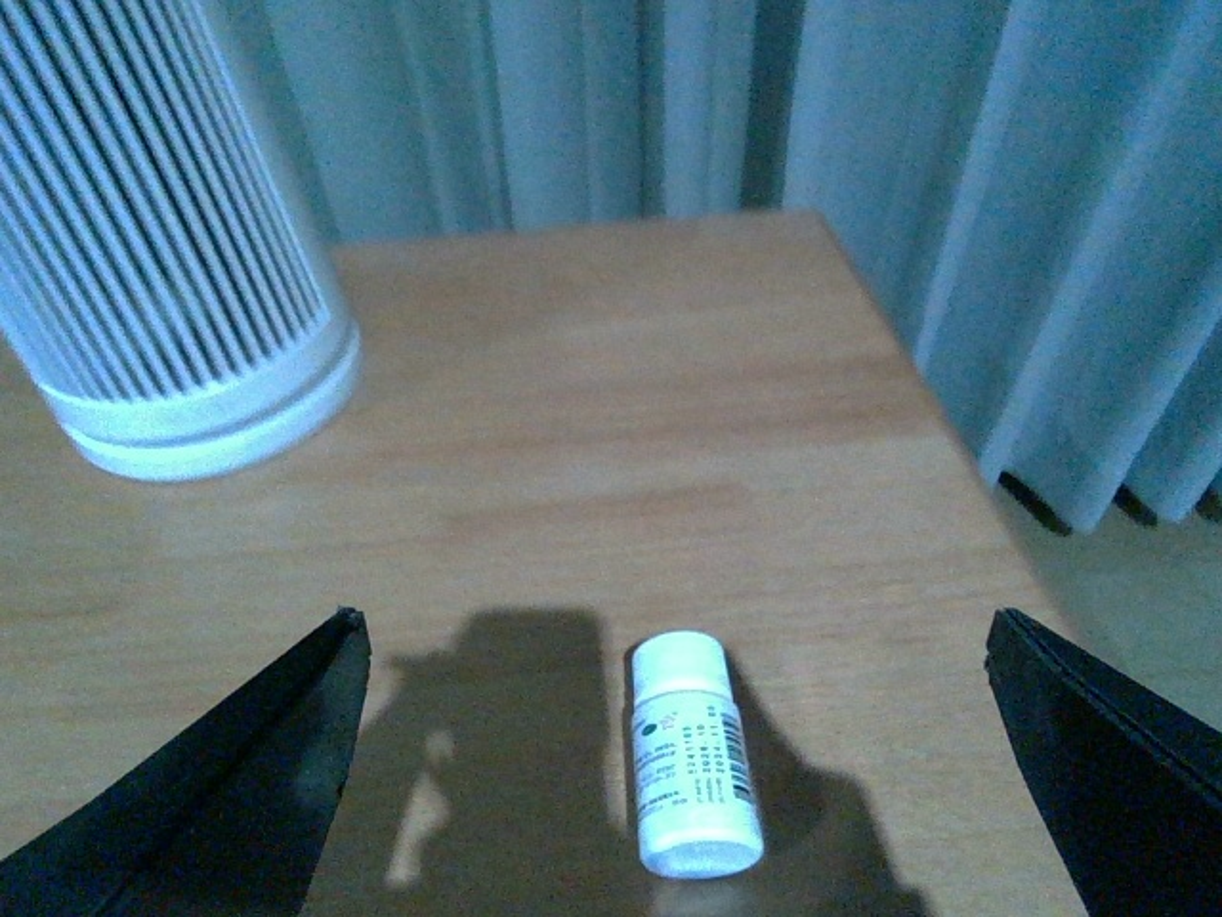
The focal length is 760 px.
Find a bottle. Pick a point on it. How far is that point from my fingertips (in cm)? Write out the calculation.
Where the fingertips would meet: at (671, 638), depth ≈ 10.0 cm
Bottle: at (688, 776), depth ≈ 17.6 cm
Ahead = object depth - fingertip depth = 17.6 - 10.0 = 7.6 cm
Right of the fingertips ≈ 1.0 cm
Down from the fingertips ≈ 4.9 cm
Distance = √(ahead² + right² + down²) = √(7.6² + 1.0² + 4.9²) = 9.1 cm
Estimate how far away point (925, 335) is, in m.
0.673
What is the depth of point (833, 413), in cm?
30.6
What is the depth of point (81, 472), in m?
0.296
